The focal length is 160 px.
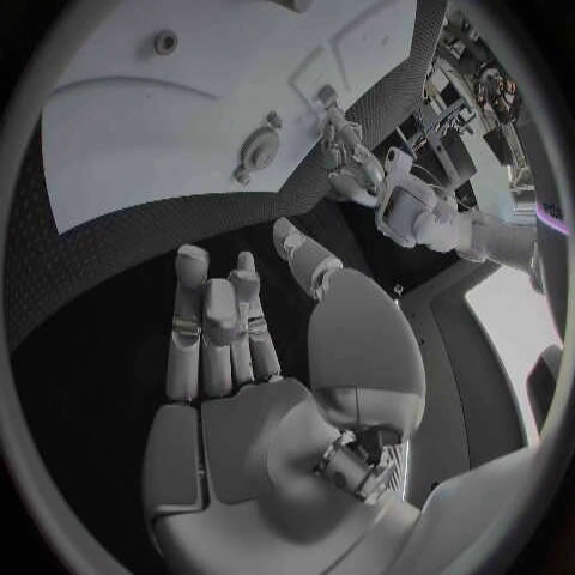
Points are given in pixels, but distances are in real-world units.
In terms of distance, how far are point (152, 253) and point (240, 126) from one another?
197 mm

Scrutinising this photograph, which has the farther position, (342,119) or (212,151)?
(342,119)

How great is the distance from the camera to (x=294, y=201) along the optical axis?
524 millimetres

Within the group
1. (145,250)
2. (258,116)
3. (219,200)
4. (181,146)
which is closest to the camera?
(181,146)

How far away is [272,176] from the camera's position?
294mm

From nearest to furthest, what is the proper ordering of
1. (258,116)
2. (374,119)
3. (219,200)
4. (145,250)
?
(258,116) < (145,250) < (219,200) < (374,119)

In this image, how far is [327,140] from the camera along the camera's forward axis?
0.734 feet

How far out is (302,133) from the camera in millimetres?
228

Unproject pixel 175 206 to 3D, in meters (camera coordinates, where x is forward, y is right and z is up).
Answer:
(0.176, -0.142, 0.085)

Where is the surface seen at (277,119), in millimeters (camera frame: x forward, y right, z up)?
(154, -7, 161)

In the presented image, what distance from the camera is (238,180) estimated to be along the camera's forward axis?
209mm

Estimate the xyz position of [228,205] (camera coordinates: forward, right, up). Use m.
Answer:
(0.272, -0.100, 0.120)

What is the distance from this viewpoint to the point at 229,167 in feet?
0.63

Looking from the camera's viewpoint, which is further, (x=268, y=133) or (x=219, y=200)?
(x=219, y=200)

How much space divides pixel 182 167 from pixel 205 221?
0.409 ft

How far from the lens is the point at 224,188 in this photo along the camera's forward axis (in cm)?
22.4

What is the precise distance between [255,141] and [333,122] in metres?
0.13

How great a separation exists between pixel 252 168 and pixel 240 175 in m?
0.02

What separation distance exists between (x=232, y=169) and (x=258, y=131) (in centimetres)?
5.7

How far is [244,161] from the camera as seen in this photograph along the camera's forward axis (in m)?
0.19

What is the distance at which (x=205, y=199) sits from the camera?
21.4 centimetres

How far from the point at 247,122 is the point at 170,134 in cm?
8.8

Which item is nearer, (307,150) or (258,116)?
(258,116)
